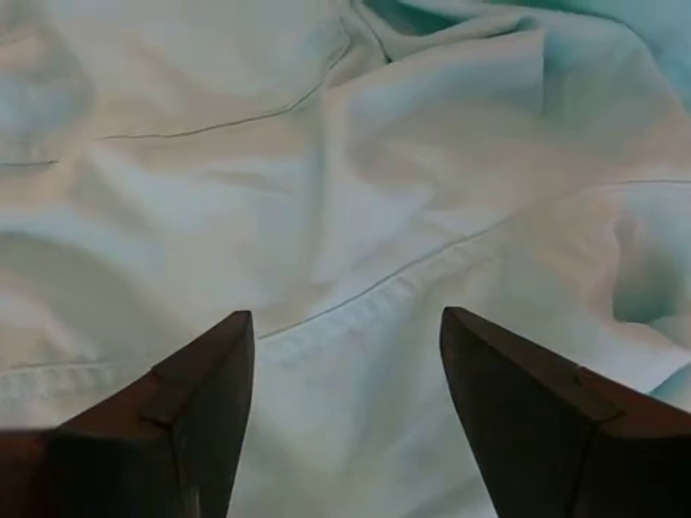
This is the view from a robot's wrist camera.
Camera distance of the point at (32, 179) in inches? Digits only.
6.8
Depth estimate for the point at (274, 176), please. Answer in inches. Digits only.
7.5
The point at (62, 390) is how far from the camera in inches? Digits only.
6.3
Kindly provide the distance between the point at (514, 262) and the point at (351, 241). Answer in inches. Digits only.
2.3
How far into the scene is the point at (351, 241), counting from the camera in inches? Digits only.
7.0
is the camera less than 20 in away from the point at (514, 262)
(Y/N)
Y.
